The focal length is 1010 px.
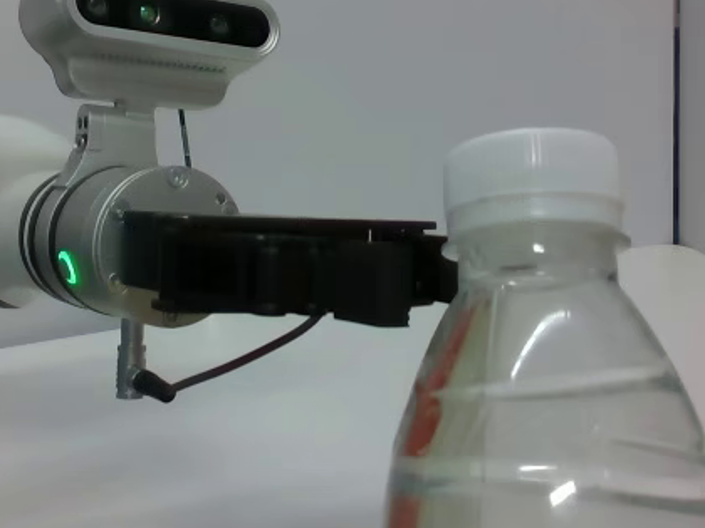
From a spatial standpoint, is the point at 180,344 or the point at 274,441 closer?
the point at 274,441

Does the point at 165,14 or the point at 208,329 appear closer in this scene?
the point at 165,14

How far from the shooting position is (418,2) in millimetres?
800

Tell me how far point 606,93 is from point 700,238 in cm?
14.4

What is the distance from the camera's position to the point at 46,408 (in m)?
0.676

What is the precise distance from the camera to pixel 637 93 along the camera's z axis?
2.809 feet

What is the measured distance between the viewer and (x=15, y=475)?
0.595 m

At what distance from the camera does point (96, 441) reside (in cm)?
62.5

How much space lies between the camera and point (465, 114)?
83.7 centimetres

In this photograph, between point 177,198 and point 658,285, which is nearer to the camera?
point 177,198

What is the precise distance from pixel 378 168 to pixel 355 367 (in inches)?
8.08

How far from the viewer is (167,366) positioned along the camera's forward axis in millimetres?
724

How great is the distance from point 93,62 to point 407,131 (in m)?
0.495

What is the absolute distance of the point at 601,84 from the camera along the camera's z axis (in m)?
0.848

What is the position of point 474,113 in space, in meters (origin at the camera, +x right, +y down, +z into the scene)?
(0.100, -0.124, 0.837)

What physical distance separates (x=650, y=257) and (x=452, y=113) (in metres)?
0.206

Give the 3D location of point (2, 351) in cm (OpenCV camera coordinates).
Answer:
(-27.0, 6.7, 77.7)

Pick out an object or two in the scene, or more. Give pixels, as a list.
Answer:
- bottle (551, 468)
